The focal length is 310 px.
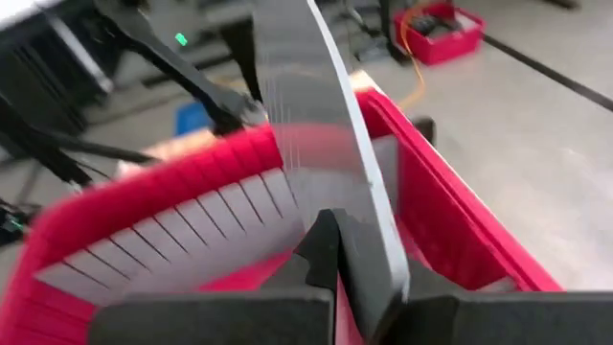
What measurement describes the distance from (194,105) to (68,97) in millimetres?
1898

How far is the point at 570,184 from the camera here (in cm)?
139.0

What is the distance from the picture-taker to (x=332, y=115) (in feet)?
0.28

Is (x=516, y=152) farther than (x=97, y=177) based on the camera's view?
Yes

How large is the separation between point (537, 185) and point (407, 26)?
1.50m

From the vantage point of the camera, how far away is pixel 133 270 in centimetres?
43.9

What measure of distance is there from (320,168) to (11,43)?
279.2 cm

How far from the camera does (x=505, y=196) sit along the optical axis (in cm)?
141.8

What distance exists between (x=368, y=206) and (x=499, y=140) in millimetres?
1860

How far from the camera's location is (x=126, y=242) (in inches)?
16.29

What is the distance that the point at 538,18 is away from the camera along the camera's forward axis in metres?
2.31

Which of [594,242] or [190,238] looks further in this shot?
[594,242]

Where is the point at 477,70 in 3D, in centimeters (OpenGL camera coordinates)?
(110.7, 68.7, -207.1)

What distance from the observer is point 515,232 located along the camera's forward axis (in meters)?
1.30

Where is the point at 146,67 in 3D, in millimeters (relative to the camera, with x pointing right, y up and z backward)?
(-524, 333, -975)

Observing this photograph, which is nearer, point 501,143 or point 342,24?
point 501,143

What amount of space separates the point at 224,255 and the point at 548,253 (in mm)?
1305

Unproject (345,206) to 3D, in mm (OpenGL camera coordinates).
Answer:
(9, -9, -88)

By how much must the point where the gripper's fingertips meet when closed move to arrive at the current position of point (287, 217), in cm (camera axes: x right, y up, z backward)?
(-4.9, -5.0, -37.8)

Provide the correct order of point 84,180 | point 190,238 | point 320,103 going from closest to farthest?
point 320,103, point 190,238, point 84,180

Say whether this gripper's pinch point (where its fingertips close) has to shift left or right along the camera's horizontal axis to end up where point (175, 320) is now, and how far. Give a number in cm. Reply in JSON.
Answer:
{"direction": "left", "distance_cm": 2.6}

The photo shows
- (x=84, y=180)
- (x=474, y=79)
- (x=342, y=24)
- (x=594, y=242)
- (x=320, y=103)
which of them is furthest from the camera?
(x=342, y=24)

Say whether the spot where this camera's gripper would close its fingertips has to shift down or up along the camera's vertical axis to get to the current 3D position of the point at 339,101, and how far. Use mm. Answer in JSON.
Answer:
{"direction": "up", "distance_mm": 37}

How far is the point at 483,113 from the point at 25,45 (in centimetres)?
321.9

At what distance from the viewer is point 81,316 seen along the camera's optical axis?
0.42 meters

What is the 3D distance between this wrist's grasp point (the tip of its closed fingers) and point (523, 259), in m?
0.25

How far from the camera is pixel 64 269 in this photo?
0.39m
